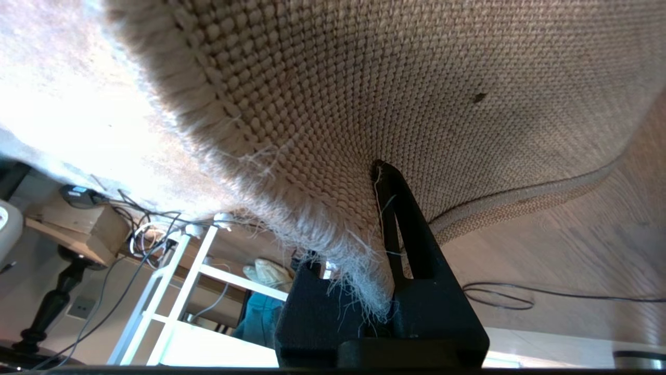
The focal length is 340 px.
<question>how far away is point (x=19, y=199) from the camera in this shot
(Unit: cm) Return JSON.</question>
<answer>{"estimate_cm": 108.4}</answer>
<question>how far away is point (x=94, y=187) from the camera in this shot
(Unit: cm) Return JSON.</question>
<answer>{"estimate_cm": 106.6}</answer>
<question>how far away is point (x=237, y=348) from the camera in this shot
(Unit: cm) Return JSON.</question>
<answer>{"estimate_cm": 111.5}</answer>
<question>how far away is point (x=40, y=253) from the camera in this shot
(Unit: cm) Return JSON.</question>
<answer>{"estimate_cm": 153.5}</answer>
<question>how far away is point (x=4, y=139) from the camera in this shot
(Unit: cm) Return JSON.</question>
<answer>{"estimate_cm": 87.9}</answer>
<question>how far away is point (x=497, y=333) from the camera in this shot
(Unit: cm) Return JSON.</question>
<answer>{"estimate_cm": 133.6}</answer>
